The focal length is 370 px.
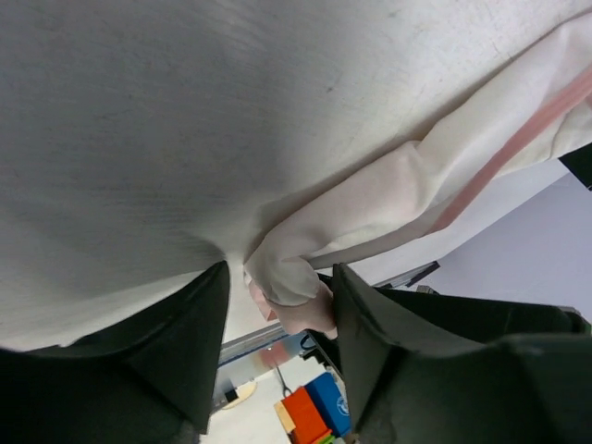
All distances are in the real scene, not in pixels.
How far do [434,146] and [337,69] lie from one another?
0.193ft

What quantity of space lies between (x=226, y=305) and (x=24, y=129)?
0.09 m

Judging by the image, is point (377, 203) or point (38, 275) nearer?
point (38, 275)

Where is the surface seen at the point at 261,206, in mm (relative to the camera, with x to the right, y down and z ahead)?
(-11, -7, 127)

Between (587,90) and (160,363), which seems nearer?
(160,363)

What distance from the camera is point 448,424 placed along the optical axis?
0.04 metres

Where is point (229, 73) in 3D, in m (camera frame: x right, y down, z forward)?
(-0.012, -0.030, 0.070)

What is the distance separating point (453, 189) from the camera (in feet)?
0.49

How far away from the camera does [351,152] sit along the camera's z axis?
0.13m

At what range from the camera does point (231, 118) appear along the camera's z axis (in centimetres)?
8.2

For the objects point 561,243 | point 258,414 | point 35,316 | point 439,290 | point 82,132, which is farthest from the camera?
point 258,414

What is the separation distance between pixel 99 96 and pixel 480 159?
0.13 m

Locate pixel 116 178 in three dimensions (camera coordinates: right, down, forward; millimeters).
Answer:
(-39, -10, 79)

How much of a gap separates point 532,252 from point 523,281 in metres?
0.06

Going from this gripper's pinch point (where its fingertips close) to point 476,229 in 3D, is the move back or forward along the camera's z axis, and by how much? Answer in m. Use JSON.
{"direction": "forward", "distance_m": 0.481}

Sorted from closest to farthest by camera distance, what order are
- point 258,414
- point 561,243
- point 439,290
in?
point 561,243, point 439,290, point 258,414

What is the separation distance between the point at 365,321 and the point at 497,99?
91 mm

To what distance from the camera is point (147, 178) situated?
8.4 centimetres

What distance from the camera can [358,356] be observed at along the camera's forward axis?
8.7 centimetres

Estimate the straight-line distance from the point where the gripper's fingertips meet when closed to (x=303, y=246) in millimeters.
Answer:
16

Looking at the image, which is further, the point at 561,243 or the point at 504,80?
the point at 561,243

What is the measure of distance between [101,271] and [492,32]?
13.7 cm

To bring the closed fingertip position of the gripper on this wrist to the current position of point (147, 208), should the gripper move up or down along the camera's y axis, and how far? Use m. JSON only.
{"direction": "up", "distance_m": 0.022}

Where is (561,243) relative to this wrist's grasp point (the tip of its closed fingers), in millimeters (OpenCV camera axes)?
(502, 15, 518)

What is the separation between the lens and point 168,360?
7.6 centimetres

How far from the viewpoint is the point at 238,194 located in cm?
11.2

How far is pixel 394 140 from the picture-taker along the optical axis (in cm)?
13.7
